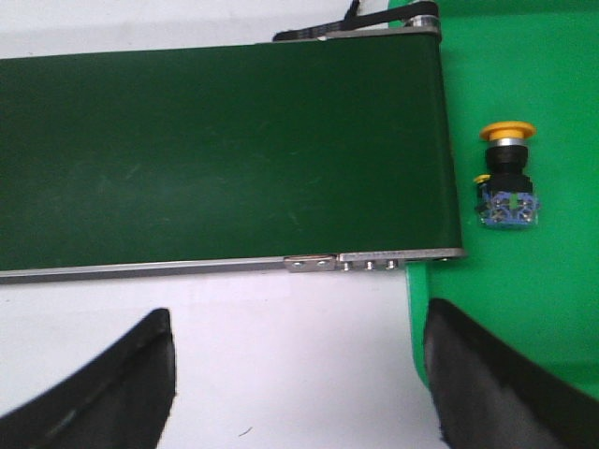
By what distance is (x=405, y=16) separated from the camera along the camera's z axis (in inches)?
12.94

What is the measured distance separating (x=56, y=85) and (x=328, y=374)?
0.279 metres

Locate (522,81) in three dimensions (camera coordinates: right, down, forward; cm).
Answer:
(18.8, -11.0, 38.6)

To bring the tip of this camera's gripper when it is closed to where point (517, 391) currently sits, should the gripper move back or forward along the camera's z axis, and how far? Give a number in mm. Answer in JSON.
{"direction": "back", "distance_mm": 43}

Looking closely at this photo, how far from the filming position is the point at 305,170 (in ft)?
0.990

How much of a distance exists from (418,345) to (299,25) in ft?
0.925

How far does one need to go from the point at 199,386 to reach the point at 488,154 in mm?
275

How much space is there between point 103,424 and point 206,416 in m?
0.283

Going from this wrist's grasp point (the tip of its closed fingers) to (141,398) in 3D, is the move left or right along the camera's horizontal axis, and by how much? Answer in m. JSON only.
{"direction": "left", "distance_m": 0.033}

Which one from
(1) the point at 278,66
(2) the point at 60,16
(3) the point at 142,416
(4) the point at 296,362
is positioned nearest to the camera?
(3) the point at 142,416

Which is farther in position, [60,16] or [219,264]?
[60,16]

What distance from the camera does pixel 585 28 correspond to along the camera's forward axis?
0.395 m

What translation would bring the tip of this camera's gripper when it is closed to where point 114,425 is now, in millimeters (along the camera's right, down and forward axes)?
(-34, 4, -38)

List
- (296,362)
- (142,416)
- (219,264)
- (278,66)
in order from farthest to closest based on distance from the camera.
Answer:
1. (296,362)
2. (278,66)
3. (219,264)
4. (142,416)

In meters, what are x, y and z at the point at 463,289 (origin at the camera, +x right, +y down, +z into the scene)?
(0.125, 0.057, 0.347)

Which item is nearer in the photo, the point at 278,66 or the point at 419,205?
the point at 419,205

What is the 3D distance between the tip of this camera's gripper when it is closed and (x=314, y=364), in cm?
23.6

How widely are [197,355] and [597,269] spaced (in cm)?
30.4

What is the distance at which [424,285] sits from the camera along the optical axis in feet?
1.054

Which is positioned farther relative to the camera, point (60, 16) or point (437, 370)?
point (60, 16)

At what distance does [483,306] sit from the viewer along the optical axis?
34.3 centimetres

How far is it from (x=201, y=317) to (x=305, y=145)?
153 mm

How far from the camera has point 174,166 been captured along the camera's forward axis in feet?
0.998

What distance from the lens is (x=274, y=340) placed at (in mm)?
344

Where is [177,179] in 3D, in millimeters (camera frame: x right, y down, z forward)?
(-78, -23, 302)

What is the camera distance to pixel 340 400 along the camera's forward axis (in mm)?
333

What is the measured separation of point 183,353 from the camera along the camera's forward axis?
13.52 inches
